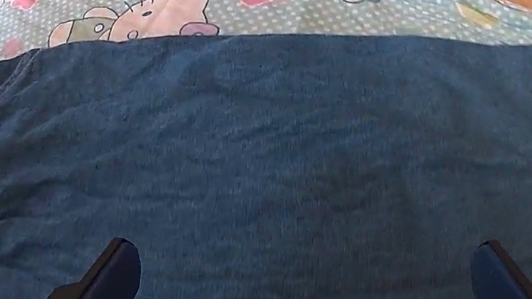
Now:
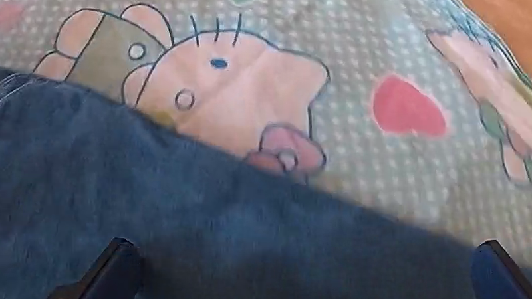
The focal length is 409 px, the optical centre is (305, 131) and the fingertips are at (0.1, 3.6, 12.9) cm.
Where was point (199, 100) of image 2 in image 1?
[141, 32]
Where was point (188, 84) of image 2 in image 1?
[133, 27]
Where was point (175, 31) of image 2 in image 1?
[117, 11]
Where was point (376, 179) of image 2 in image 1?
[251, 27]
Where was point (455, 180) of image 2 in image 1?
[304, 11]
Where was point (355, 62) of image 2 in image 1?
out of view
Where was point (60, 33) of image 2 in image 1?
[50, 39]
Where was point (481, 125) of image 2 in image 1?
out of view
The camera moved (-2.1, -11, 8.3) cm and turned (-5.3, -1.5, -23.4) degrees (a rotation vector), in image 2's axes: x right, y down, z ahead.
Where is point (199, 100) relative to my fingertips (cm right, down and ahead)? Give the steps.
Match in image 1: (141, 32)
Lens distortion: too large to triangulate
Estimated depth ≈ 15.4 cm
Right of the camera = (x - centre x) * depth / focal length = (199 - 305) * 15.4 / 409 = -4.0 cm
Down from the camera = (y - centre y) * depth / focal length = (100 - 131) * 15.4 / 409 = -1.2 cm
From the fingertips = (right, down, depth) - fingertips = (-4.0, -1.2, 15.4) - (0.1, 3.6, 12.9) = (-4.1, -4.8, 2.5) cm
Between the fingers? no
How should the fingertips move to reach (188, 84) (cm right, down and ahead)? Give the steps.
Match in image 1: (133, 27)
Lens distortion: too large to triangulate
Estimated depth ≈ 15.7 cm
Right of the camera ≈ -4.7 cm
Down from the camera ≈ -1.9 cm
From the fingertips = (right, down, depth) - fingertips = (-4.7, -1.9, 15.7) - (0.1, 3.6, 12.9) = (-4.8, -5.5, 2.8) cm
Between the fingers? no
